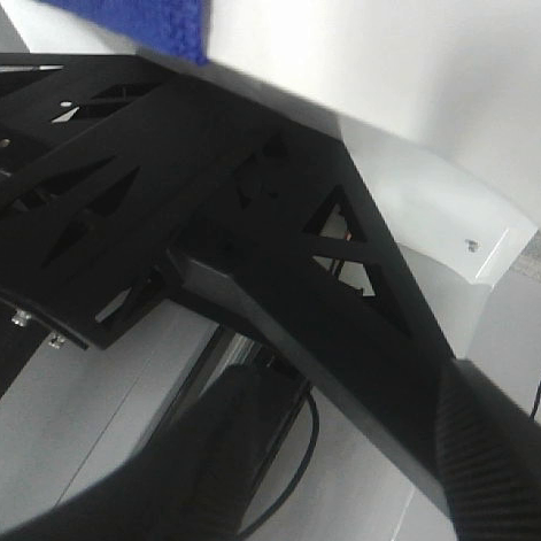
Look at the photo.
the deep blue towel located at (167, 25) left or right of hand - left
